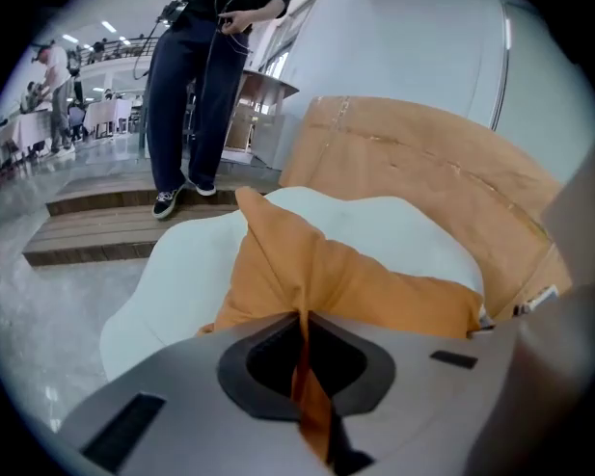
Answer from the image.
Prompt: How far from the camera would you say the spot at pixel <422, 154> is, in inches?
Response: 18.1 in

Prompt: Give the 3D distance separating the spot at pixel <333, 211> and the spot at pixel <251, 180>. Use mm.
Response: 997 mm

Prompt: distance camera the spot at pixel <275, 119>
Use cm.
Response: 104.0 cm

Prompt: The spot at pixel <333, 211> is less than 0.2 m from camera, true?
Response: no

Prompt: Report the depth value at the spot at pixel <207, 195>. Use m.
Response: 0.785 m

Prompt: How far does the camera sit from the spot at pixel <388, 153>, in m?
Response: 0.583 m

